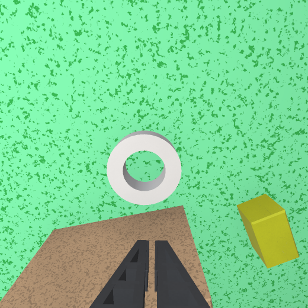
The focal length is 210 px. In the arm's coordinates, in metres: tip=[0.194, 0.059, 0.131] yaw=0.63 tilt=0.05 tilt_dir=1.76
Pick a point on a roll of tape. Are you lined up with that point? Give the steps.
Roll of tape: pixel (135, 186)
Where the gripper would land: (151, 176)
Offset right in the image ≈ -0.012 m
Offset up in the image ≈ -0.003 m
Image right, in the arm's axes = (cos(yaw), sin(yaw)) = (cos(0.63), sin(0.63)) = (0.808, 0.589)
Image up, in the arm's axes = (-sin(yaw), cos(yaw)) = (-0.589, 0.808)
Move = offset right × image right + offset up × image up = -0.012 × (0.808, 0.589) + (-0.003) × (-0.589, 0.808) = (-0.008, -0.009) m
Goal = tip + move = (0.194, 0.059) + (-0.008, -0.009) = (0.186, 0.050) m
Length of the move = √((-0.008)² + (-0.009)²) = 0.012 m
Lined up (within 0.02 m)? 0.012 < 0.02, so yes
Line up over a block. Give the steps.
Block: pixel (268, 230)
Where the gripper would land: (151, 176)
Offset right in the image ≈ 0.089 m
Offset up in the image ≈ -0.030 m
Image right, in the arm's axes = (cos(yaw), sin(yaw)) = (cos(0.63), sin(0.63)) = (0.808, 0.589)
Image up, in the arm's axes = (-sin(yaw), cos(yaw)) = (-0.589, 0.808)
Move = offset right × image right + offset up × image up = 0.089 × (0.808, 0.589) + (-0.030) × (-0.589, 0.808) = (0.090, 0.028) m
Goal = tip + move = (0.194, 0.059) + (0.090, 0.028) = (0.284, 0.087) m
Length of the move = √(0.090² + 0.028²) = 0.094 m
Already lined up (within 0.02 m)? 0.094 ≥ 0.02, so no
